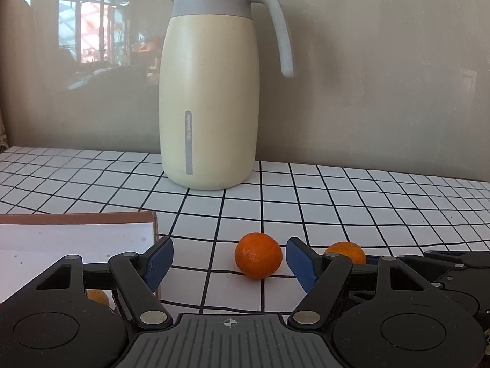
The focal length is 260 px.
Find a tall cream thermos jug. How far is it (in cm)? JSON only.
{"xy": [210, 65], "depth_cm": 27.3}
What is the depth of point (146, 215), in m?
0.217
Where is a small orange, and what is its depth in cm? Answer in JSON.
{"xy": [258, 255], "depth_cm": 20.2}
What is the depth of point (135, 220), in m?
0.217
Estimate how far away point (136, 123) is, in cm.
46.0
